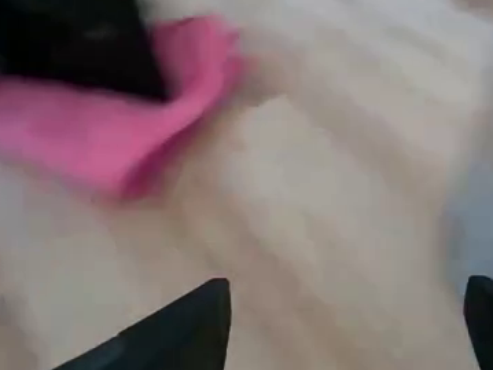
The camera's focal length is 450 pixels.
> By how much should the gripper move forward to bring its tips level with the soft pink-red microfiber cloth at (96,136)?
About 149 millimeters
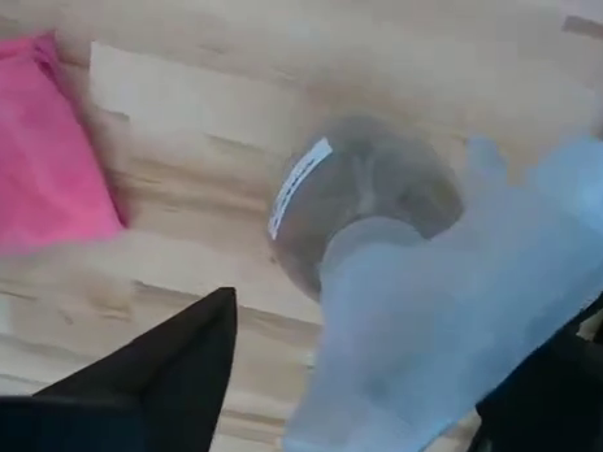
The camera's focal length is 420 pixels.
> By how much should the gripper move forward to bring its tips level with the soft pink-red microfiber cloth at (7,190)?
About 213 millimeters
